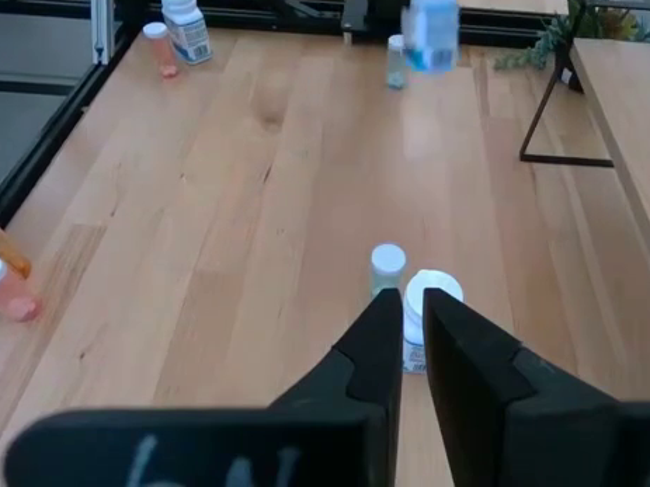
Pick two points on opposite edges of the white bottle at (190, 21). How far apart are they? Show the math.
Physical size ≈ 4.7 cm
Edge pixels: (168, 29), (203, 17)
Size in the image = √((203 - 168)² + (29 - 17)²) = 37 px
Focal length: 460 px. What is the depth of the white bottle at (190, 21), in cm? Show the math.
Depth = focal length · physical size / size in the image = 460 · 4.7 / 37 = 58.4 cm
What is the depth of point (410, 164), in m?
0.504
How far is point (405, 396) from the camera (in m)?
0.346
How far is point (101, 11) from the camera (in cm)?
60.3
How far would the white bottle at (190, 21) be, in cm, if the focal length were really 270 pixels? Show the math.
Depth = focal length · physical size / size in the image = 270 · 4.7 / 37 = 34.3 cm
